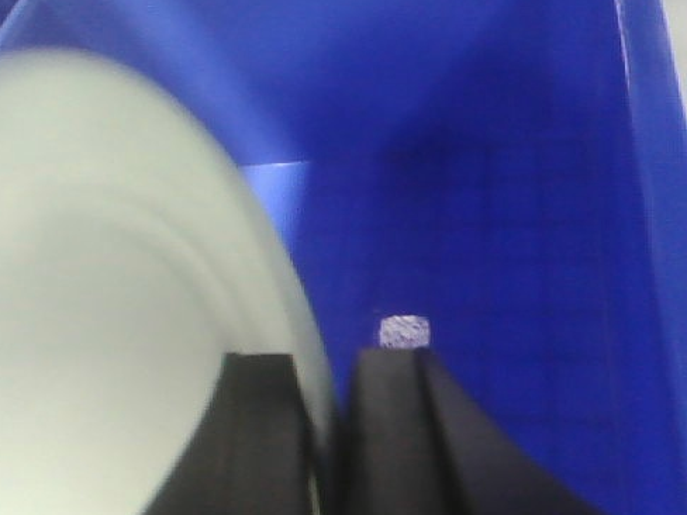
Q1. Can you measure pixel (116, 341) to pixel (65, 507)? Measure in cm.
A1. ~4.0 centimeters

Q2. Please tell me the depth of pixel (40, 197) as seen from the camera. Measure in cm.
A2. ~16.7 centimeters

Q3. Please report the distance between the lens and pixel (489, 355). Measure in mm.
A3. ~402 millimeters

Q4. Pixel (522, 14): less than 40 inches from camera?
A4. yes

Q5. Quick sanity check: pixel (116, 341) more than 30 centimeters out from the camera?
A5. no

